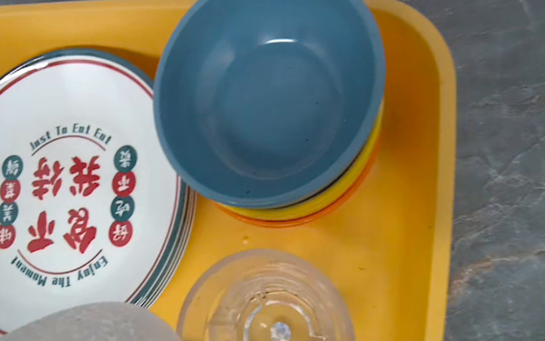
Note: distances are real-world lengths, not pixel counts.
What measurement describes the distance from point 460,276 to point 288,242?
0.106 metres

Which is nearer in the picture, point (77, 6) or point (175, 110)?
point (175, 110)

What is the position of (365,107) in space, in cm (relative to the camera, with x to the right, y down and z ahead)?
(4.0, -2.6, 21.8)

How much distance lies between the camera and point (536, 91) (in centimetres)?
31.5

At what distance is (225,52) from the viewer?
0.853 ft

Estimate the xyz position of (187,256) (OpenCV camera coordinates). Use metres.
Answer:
(-0.061, 0.057, 0.305)

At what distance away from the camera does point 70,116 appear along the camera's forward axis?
320 mm

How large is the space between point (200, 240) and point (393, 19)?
6.78 inches

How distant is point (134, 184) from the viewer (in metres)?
0.297

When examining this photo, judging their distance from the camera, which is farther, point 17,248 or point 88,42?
point 88,42

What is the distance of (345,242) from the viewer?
0.973 ft

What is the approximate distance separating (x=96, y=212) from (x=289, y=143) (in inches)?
5.59

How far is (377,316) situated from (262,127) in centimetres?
13.0

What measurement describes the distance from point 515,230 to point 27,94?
34.2 centimetres

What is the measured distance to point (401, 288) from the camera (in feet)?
0.899

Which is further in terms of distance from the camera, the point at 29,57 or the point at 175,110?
the point at 29,57

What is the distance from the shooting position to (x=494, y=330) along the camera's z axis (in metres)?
0.277

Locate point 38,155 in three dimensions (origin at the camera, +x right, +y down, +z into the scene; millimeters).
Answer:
(-176, -11, 316)

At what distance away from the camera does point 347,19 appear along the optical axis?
0.765 feet

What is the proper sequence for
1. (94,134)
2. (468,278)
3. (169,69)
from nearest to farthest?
(169,69) → (468,278) → (94,134)

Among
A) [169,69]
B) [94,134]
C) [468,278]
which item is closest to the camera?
[169,69]

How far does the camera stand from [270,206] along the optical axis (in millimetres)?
214

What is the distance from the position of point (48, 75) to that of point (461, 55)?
289 mm
